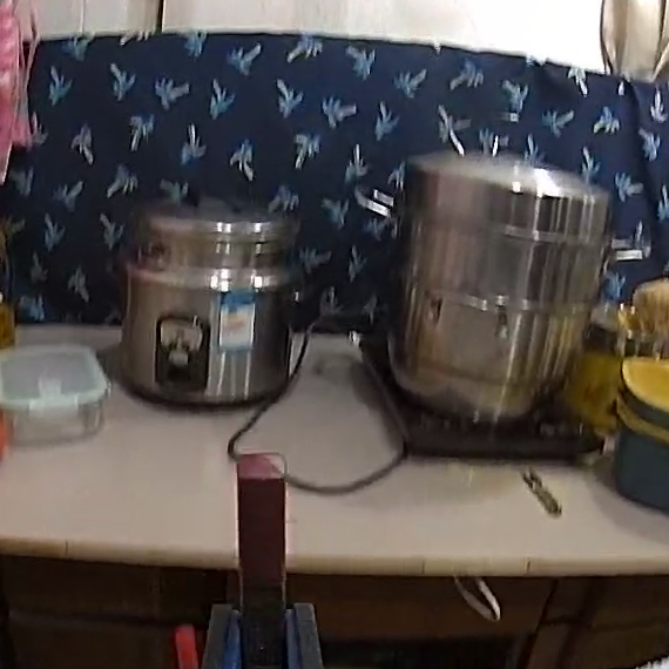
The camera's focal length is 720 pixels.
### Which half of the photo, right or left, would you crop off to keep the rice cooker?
Right.

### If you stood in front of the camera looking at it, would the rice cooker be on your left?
No.

